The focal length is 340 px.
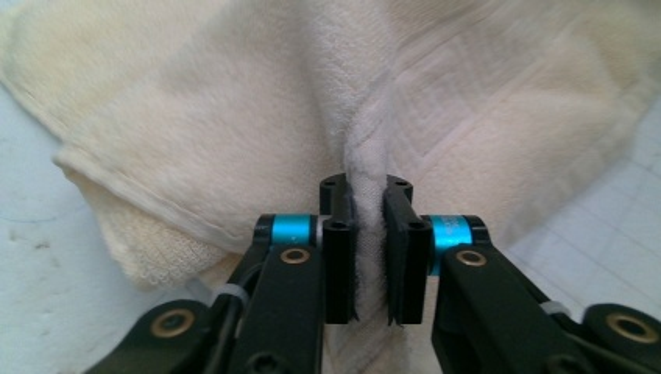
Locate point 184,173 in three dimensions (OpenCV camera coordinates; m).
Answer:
(-0.049, -0.005, 0.114)

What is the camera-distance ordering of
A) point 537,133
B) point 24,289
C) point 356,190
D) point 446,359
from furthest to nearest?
point 537,133 > point 24,289 > point 356,190 > point 446,359

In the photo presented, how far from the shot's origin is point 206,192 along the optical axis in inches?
4.45

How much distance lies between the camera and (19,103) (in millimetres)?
173

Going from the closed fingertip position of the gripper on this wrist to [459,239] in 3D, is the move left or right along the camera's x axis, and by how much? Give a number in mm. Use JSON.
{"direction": "right", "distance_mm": 21}

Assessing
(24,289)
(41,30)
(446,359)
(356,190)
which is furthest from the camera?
(41,30)

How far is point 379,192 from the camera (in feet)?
0.336

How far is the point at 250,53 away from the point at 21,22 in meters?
0.172

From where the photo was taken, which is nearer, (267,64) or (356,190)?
(356,190)

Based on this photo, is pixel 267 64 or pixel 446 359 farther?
pixel 267 64

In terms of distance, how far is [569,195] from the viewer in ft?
0.472

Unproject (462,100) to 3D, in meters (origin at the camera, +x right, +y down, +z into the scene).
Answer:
(0.063, -0.042, 0.162)

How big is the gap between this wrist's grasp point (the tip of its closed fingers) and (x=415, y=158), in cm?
4.8

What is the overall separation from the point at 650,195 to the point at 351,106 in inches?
5.63

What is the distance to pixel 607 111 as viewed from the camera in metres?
0.166

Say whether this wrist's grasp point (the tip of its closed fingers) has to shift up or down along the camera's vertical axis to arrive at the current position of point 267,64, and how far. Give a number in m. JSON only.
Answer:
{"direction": "up", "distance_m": 0.057}

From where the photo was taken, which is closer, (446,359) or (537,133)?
(446,359)

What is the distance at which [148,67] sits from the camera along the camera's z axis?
184mm

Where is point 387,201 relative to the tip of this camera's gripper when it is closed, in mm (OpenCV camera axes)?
(6, -3, -20)

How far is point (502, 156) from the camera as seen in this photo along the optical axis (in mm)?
148

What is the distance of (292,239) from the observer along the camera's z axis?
3.27 inches

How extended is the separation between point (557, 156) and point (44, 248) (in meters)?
0.223

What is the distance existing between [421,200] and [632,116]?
125 mm

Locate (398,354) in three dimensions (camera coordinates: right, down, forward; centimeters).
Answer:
(2.0, 4.9, 9.8)

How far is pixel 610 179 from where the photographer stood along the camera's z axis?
0.153 m

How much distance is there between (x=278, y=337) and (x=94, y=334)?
11.1 cm
